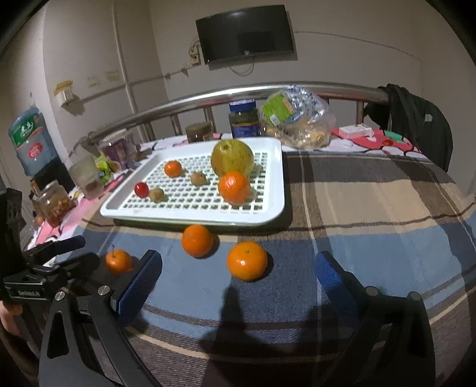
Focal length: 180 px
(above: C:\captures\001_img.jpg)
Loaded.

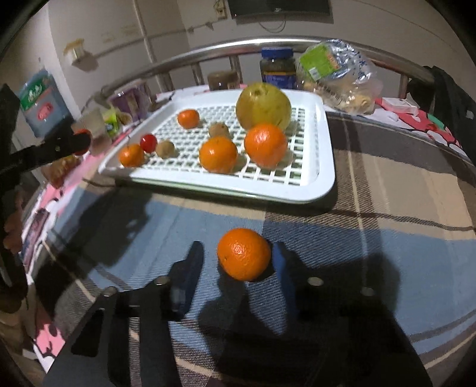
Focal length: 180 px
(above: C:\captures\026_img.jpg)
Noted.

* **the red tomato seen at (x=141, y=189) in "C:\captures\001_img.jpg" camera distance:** 307 millimetres
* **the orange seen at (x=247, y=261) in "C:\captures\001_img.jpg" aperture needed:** 40 millimetres
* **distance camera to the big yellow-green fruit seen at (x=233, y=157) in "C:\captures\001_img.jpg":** 268 millimetres
